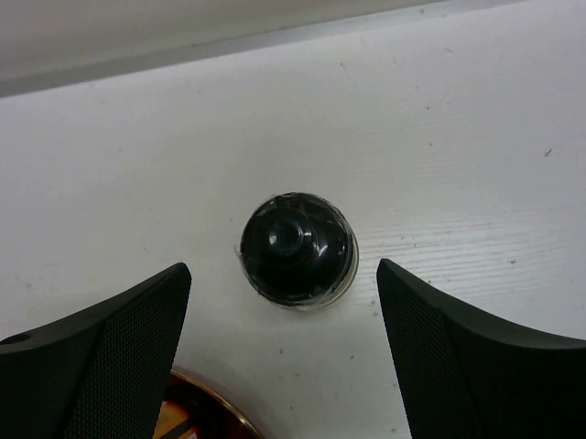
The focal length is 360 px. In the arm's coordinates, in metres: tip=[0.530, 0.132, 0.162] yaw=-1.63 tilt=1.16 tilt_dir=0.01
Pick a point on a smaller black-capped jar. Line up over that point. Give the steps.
Smaller black-capped jar: pixel (298, 244)
Spot straight below the gripper: (282, 269)
Offset right in the image ≈ 0.008 m
Offset up in the image ≈ 0.008 m
Image right, in the arm's axes = (cos(yaw), sin(yaw)) = (cos(-1.63), sin(-1.63)) = (-0.059, -0.998)
Image up, in the arm's axes = (-sin(yaw), cos(yaw)) = (0.998, -0.059)
Move = offset right × image right + offset up × image up = 0.008 × (-0.059, -0.998) + 0.008 × (0.998, -0.059) = (0.008, -0.008) m
New position = tip + move = (0.530, 0.132) + (0.008, -0.008) = (0.538, 0.124) m
Distance to move = √(0.008² + (-0.008)²) = 0.011 m
Lined up before moving (within 0.02 m)? 0.011 < 0.02, so yes
